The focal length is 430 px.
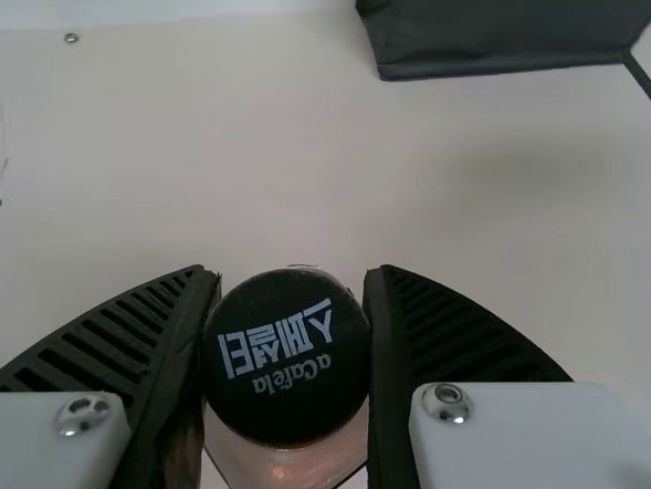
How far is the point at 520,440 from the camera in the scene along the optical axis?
0.206 ft

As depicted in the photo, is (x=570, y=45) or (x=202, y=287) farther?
(x=570, y=45)

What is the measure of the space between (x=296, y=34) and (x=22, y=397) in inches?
18.79

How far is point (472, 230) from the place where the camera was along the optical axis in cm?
36.8

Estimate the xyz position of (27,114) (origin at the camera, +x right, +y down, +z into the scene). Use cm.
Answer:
(-27.9, -12.2, 39.5)

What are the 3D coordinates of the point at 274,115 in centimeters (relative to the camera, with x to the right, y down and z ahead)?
(-4.9, -12.4, 41.4)

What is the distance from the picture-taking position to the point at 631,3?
0.430 meters

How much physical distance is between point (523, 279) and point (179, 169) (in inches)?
12.01

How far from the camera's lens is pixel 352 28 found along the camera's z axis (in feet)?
1.581

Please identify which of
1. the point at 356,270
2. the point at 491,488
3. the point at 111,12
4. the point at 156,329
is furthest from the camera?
the point at 111,12

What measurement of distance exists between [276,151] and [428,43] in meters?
0.189

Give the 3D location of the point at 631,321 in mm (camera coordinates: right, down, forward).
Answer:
(240, 60, 338)

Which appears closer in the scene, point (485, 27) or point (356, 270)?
point (356, 270)

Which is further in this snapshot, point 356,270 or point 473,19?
point 473,19

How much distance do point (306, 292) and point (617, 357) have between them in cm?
32.1

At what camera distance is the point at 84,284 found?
323 mm

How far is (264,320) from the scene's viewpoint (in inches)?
3.94

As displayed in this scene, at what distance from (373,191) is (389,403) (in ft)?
1.028

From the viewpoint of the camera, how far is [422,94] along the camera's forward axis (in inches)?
17.34

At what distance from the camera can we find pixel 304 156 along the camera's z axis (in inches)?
15.48

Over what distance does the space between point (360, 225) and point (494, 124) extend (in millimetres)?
185

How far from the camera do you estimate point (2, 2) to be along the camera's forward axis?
42.2 centimetres

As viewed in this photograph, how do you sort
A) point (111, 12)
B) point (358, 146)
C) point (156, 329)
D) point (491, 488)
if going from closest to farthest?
point (491, 488) < point (156, 329) < point (358, 146) < point (111, 12)
